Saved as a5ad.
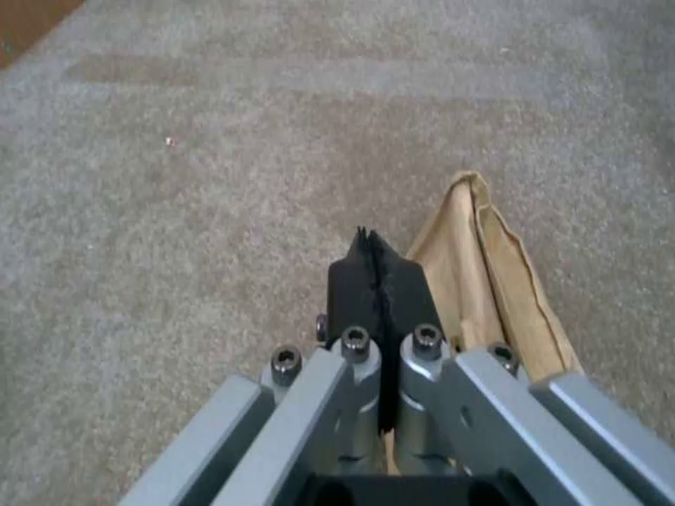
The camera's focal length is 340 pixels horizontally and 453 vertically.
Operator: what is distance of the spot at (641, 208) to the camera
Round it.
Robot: Roughly 9 in.
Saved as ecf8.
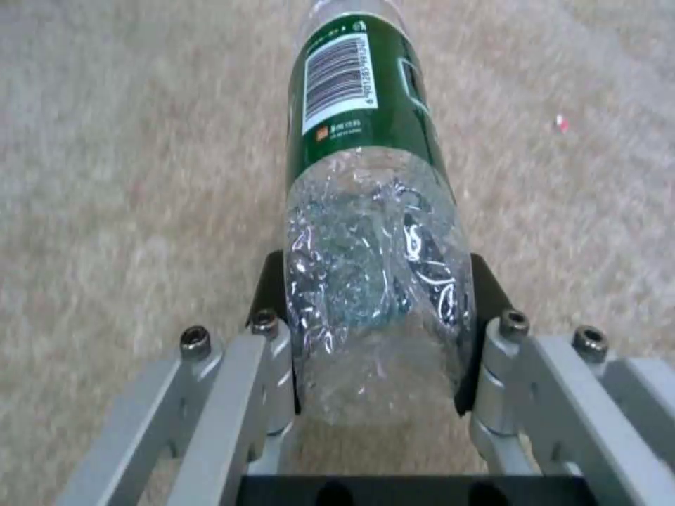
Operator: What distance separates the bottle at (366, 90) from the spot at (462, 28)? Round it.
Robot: Roughly 9 in.
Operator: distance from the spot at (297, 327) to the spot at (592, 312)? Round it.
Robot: Roughly 6 in.
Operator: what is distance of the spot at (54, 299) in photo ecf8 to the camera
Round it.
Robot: Roughly 6 in.
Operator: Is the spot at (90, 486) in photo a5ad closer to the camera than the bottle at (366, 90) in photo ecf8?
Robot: No.
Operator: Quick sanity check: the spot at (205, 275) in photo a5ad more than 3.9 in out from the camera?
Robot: Yes.
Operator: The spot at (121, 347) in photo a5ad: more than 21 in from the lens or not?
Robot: No.
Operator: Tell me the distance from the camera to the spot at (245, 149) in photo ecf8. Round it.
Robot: Roughly 8 in.
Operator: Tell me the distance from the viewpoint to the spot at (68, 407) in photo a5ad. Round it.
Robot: Roughly 8 in.
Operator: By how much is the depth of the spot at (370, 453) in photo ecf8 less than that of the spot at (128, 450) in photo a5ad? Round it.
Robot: 2 in.
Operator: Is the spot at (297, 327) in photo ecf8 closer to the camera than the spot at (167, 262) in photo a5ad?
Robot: Yes.
